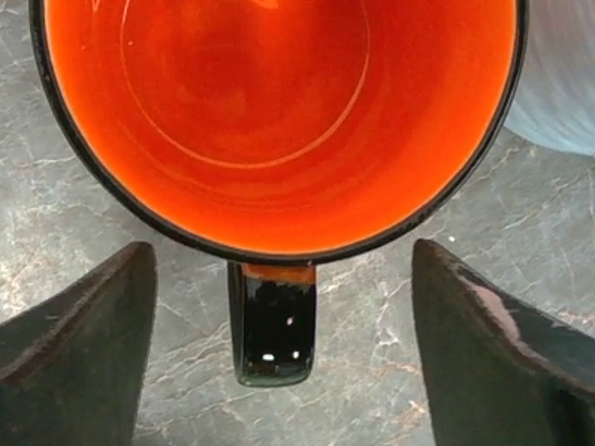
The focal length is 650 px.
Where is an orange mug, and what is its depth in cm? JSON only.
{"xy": [281, 24], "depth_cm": 18.5}
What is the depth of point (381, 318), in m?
0.213
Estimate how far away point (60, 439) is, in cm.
8.6
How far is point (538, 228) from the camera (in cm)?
21.8
